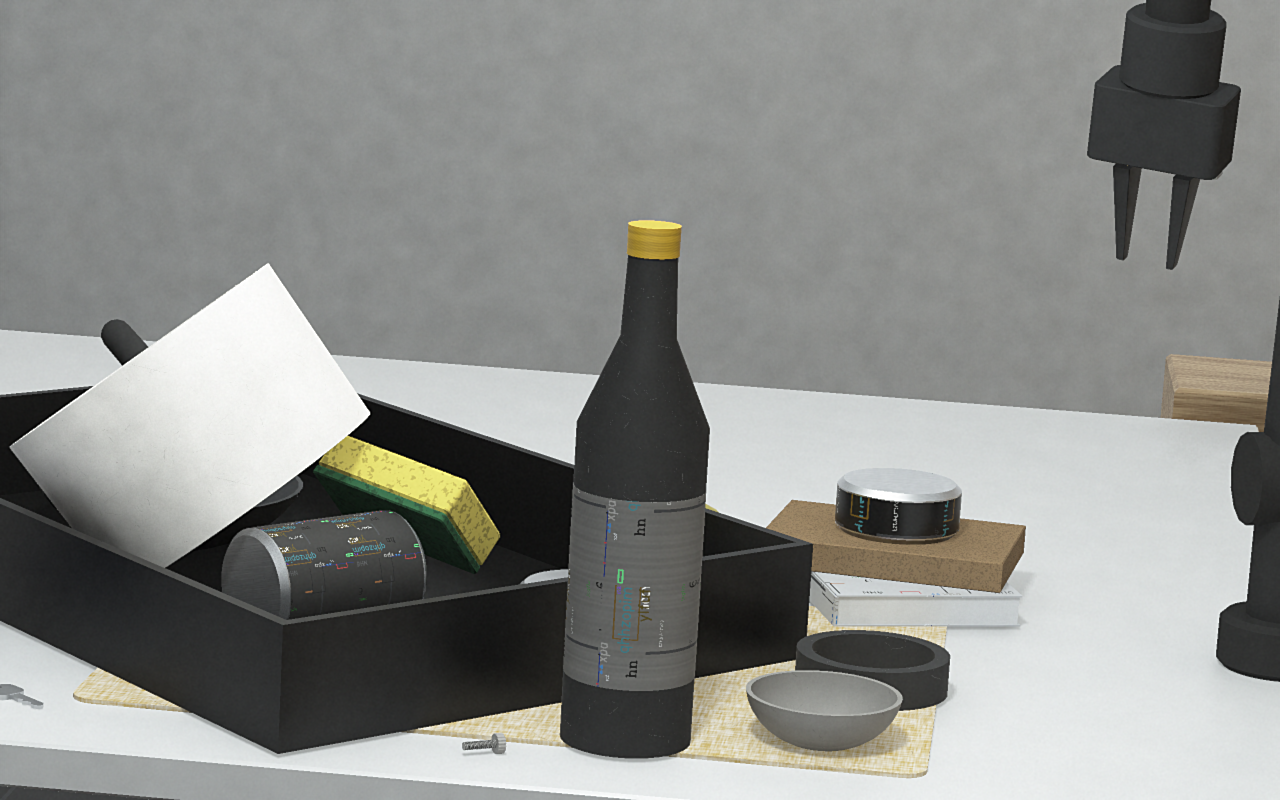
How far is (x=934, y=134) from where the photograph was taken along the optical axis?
5523mm

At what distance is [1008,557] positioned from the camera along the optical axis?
231.4cm

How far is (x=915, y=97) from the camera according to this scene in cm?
551.2

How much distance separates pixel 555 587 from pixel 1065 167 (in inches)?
141.49

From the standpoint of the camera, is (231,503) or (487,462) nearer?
(231,503)

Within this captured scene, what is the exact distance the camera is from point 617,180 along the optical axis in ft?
18.22

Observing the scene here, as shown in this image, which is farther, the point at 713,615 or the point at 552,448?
the point at 552,448

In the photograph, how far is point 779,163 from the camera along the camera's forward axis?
5540mm

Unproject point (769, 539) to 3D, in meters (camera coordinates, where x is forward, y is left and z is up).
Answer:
(2.192, -0.082, -0.089)

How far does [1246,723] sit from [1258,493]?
0.524 ft

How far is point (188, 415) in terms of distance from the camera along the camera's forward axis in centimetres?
209.4

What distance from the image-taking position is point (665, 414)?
1.93 metres

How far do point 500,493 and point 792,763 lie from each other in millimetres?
494

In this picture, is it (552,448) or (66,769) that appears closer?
(66,769)

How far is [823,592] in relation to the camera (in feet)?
7.52

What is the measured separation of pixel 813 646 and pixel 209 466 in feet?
1.27

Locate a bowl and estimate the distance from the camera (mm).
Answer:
[823,708], 2046 mm

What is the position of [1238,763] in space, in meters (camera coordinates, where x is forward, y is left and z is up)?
(2.029, -0.352, -0.214)
